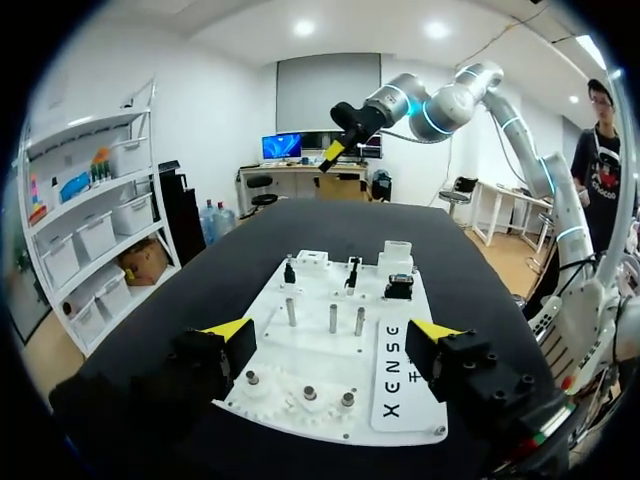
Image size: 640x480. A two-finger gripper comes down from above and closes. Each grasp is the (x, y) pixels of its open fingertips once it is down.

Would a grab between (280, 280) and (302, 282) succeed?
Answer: Yes

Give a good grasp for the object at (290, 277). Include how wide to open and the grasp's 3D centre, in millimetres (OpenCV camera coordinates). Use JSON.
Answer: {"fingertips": [[275, 280], [306, 284]], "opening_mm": 51, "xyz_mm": [-59, 58, 315]}

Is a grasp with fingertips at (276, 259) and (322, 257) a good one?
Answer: No

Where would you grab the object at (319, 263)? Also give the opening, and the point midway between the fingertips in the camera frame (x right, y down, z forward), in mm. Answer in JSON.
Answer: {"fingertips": [[288, 263], [336, 260]], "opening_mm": 88, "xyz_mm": [-32, 32, 388]}

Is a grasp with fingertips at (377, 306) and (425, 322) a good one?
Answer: No

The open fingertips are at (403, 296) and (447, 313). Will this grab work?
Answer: No

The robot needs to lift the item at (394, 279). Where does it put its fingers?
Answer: [[376, 287], [419, 301]]

